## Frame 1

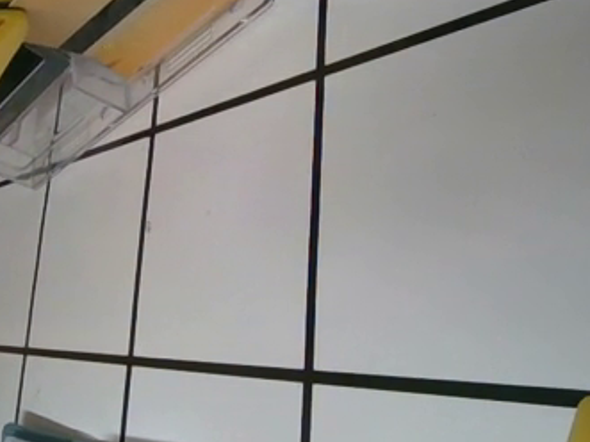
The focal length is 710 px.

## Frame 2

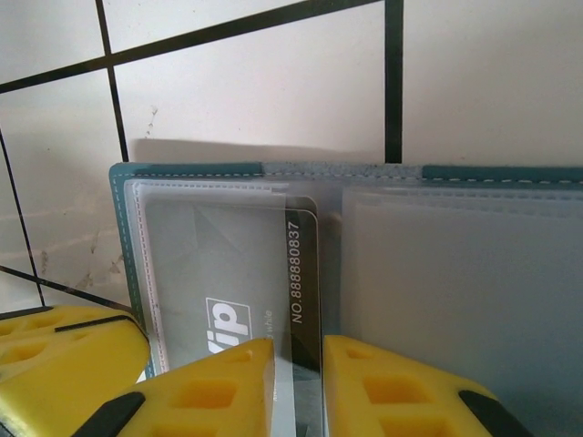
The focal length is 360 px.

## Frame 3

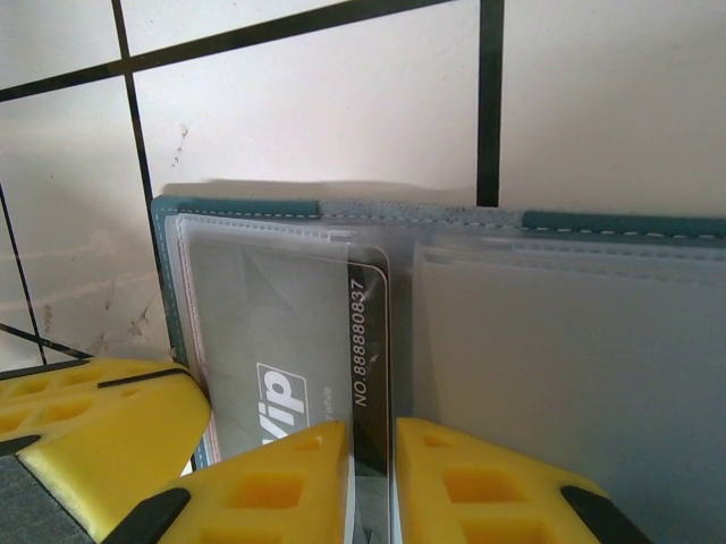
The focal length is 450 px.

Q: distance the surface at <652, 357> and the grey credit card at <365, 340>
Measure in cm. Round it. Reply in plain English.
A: Just about 5cm.
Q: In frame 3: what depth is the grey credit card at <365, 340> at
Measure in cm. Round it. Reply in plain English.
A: The depth is 9cm.
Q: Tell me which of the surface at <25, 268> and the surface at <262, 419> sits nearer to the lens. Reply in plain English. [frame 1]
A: That would be the surface at <262, 419>.
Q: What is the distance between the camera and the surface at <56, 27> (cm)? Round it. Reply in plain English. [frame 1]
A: The camera is 28cm from the surface at <56, 27>.
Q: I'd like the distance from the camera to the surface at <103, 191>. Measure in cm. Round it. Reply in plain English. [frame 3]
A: Maybe 14cm.
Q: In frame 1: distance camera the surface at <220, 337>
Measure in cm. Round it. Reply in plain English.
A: Roughly 25cm.
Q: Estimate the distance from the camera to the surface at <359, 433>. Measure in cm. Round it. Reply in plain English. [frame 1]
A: Somewhere near 20cm.
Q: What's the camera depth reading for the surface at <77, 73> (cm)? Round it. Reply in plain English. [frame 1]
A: Approximately 31cm.
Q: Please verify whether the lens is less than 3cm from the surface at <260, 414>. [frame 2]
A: No.
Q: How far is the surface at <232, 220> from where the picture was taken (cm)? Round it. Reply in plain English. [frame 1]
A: Maybe 26cm.
